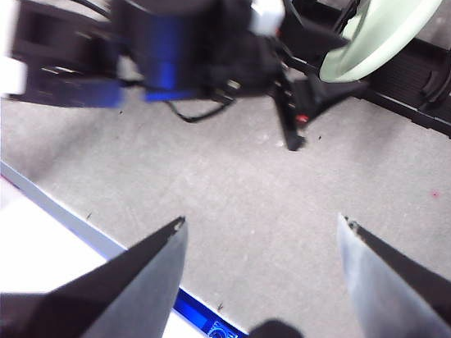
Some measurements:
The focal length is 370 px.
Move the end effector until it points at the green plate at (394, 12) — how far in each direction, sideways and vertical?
right: 13.5 centimeters / up: 7.0 centimeters

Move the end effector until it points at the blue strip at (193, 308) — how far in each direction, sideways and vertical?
left: 8.9 centimeters / down: 25.8 centimeters

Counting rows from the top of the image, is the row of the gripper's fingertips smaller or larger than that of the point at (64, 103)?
larger

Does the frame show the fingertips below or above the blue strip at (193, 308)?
above

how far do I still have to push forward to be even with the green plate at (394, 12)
31.0 centimeters

